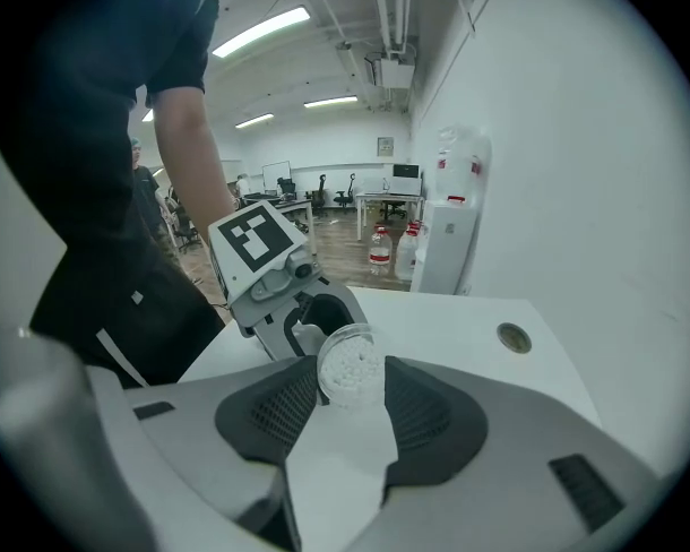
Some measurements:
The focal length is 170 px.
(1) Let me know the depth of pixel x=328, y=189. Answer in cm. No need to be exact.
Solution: 507
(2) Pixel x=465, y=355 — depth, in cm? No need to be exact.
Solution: 20
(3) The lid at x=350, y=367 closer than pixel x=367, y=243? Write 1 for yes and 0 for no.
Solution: 1
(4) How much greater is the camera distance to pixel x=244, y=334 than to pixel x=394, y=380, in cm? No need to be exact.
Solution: 8
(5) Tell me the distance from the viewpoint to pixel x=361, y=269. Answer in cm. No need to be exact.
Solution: 211
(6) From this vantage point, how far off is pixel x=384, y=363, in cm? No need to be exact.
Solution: 13
